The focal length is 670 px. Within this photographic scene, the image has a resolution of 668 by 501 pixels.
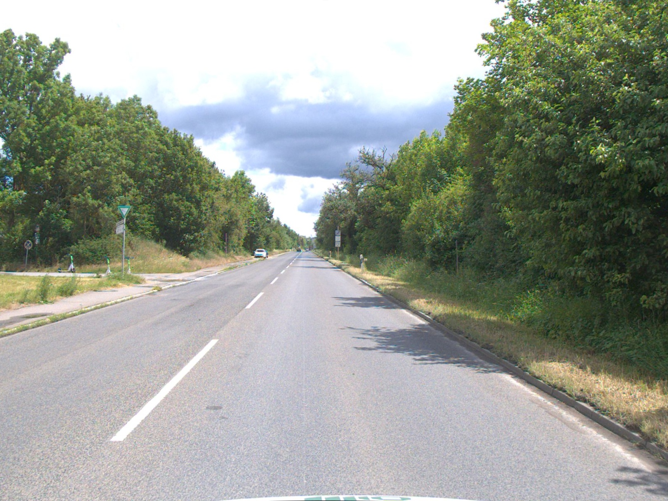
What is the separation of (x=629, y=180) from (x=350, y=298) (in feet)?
39.9

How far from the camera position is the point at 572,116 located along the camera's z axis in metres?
10.6

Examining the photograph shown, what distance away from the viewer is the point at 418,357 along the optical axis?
389 inches

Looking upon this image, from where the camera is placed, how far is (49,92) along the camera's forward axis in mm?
47128

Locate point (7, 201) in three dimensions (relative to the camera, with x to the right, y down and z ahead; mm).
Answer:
(-21228, -3023, 43453)

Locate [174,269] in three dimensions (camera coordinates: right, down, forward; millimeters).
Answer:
(-10451, 1162, 43923)

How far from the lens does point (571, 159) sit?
35.3 ft

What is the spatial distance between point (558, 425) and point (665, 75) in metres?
5.71

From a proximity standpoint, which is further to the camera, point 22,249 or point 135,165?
point 135,165

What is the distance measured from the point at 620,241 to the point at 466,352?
2.71 metres

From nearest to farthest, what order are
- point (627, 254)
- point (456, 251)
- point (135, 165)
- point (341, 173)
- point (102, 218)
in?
point (627, 254) < point (456, 251) < point (102, 218) < point (135, 165) < point (341, 173)

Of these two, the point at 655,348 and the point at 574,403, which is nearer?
the point at 574,403

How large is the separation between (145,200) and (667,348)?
159 feet

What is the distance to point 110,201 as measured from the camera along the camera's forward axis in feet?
155

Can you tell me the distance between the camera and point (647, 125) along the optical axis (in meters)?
9.51

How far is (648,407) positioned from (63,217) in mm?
46939

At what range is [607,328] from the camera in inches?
445

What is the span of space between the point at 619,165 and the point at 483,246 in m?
14.4

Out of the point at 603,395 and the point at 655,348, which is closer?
the point at 603,395

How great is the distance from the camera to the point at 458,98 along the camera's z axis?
21.8m

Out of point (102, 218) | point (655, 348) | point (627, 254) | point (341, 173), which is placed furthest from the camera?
point (341, 173)

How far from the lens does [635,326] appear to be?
10.4 metres

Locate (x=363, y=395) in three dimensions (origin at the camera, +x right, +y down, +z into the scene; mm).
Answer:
(302, 1452, 7079)
